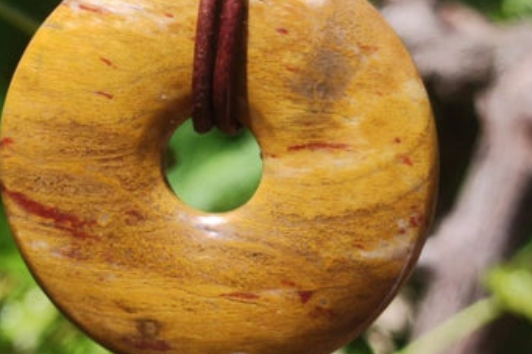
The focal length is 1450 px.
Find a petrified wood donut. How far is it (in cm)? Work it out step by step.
Pixel: (297, 205)
Opposite edges: (3, 114), (428, 223)
Size in the image = √((428 - 3)² + (223 - 114)²) = 439 px
True size ≈ 4.2 cm
Depth = focal length × true size / size in the image = 1450 × 4.2 / 439 = 13.9 cm
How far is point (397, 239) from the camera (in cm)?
13.9
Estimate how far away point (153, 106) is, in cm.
13.9
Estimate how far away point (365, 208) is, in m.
0.14
